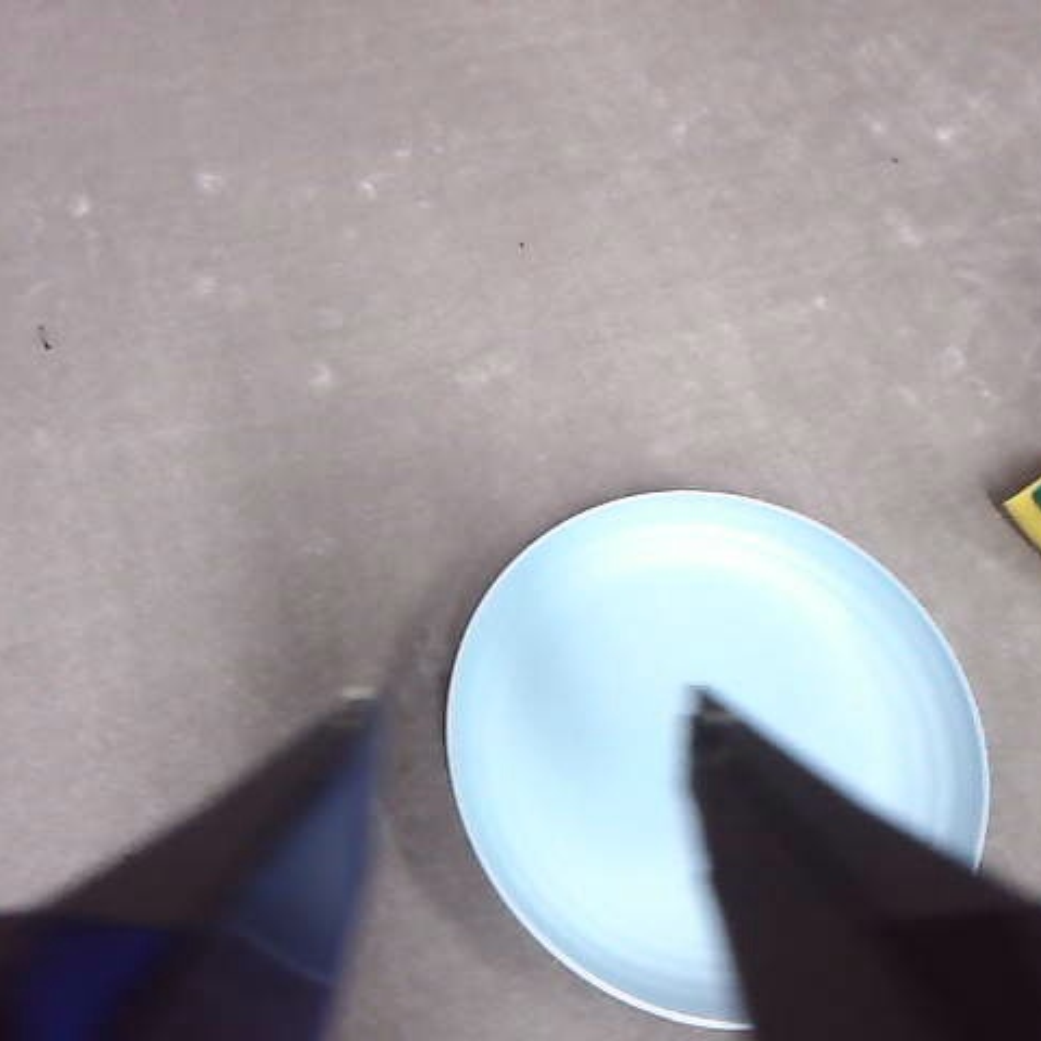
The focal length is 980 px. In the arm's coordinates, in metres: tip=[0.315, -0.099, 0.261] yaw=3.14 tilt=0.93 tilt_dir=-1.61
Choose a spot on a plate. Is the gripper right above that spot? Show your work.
Plate: at (653, 595)
Spot straight below the gripper: (500, 992)
Error right in the picture ≈ 0.063 m
Error up in the picture ≈ 0.150 m
Picture right, in the arm's axes = (cos(yaw), sin(yaw)) = (cos(3.14), sin(3.14)) = (-1.000, 0.002)
Picture up, in the arm's axes = (-sin(yaw), cos(yaw)) = (-0.002, -1.000)
Move = error right * picture right + error up * picture up = 0.063 * (-1.000, 0.002) + 0.150 * (-0.002, -1.000) = (-0.063, -0.150) m
Goal = tip + move = (0.315, -0.099) + (-0.063, -0.150) = (0.252, -0.249) m
Distance to move = sqrt((-0.063)^2 + (-0.150)^2) = 0.163 m
Lined up (within 0.02 m)? 0.163 >= 0.02, so no
